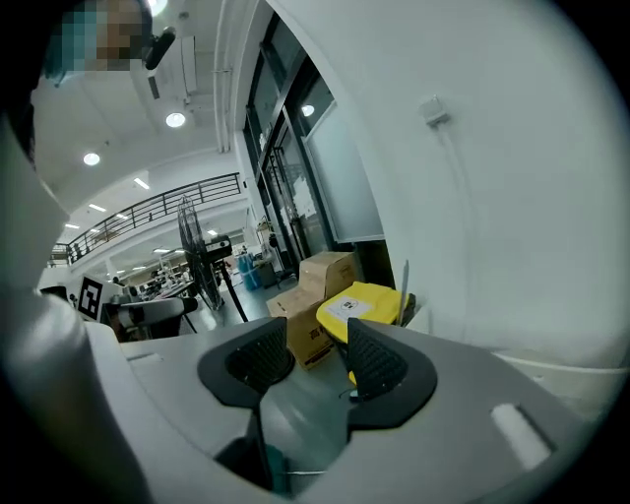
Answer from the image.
Q: Is pixel (263,213) more remote from the camera than pixel (331,123)? Return a boolean.
A: true
Q: Is pixel (275,183) more remote from the camera than pixel (217,151)? Return a boolean.
A: false
Q: Is pixel (242,177) more remote from the camera than pixel (274,326)? Return a boolean.
A: true
